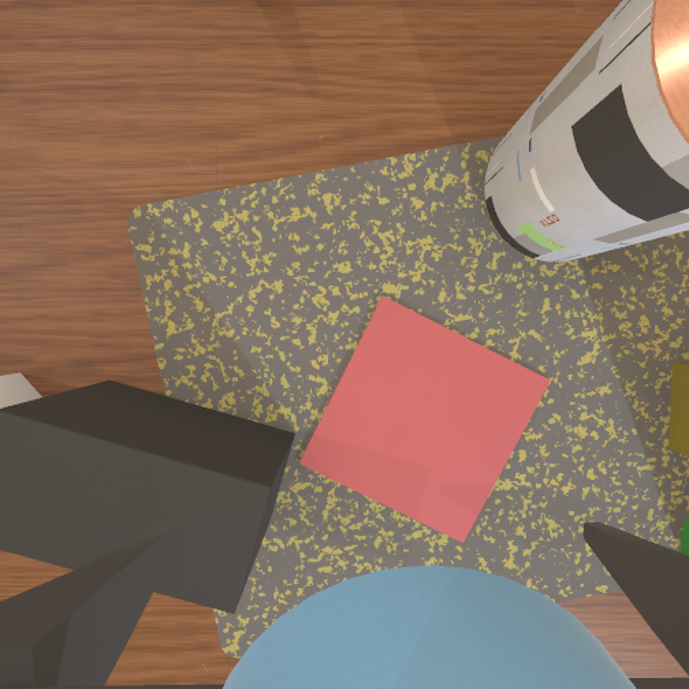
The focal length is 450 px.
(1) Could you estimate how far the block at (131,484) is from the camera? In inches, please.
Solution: 5.8 in
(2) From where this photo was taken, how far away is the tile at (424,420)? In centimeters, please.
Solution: 21.3 cm
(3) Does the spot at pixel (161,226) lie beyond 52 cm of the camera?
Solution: no
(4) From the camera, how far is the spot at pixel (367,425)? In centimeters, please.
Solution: 21.4 cm
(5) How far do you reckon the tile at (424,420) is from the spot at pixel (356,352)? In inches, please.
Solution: 1.8 in
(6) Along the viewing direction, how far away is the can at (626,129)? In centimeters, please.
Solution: 10.6 cm
